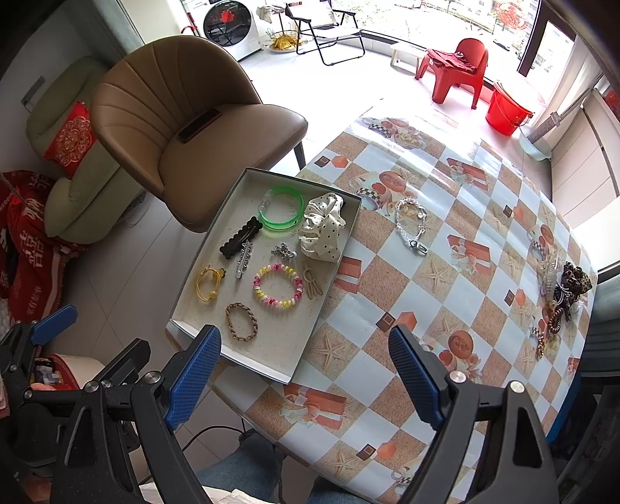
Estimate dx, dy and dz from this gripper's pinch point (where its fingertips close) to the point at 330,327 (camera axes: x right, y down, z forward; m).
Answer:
(0.038, 0.054, 0.209)

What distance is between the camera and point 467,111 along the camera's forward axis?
3.727 ft

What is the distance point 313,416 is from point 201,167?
67.8cm

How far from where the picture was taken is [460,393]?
0.064 meters

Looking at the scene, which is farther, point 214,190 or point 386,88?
point 386,88

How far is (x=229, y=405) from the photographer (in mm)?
317

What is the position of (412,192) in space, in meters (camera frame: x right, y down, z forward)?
(0.196, -0.130, 0.383)

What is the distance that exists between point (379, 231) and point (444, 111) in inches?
59.11

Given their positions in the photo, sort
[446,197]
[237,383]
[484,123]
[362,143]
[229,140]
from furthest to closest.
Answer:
[484,123] > [229,140] > [362,143] > [446,197] > [237,383]

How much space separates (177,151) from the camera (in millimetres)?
662

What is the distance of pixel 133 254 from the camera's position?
109.7 centimetres

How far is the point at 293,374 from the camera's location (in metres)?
0.302

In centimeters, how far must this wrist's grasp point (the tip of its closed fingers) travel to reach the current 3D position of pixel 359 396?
24.5

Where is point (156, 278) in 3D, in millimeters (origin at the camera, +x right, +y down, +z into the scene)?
(-739, 71, 1035)

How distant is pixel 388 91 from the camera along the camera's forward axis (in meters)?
1.242

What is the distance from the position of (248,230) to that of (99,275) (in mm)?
1394

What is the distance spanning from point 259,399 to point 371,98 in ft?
5.425

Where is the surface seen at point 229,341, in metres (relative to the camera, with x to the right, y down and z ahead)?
(-0.115, 0.118, 0.342)

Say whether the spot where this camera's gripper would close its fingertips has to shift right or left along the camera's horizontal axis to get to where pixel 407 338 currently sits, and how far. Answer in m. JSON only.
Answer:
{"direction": "right", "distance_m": 0.047}

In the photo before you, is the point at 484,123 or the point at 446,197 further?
the point at 484,123

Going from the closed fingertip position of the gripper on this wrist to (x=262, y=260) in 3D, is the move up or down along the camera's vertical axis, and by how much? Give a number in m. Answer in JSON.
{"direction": "up", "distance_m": 0.043}

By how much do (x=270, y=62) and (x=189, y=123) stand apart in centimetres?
148.9

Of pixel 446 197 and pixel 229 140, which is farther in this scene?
pixel 229 140

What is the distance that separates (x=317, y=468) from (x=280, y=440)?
3.01 inches

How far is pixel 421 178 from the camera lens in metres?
0.389

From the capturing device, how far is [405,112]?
1.429 ft

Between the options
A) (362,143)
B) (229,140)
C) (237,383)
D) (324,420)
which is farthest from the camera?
(229,140)
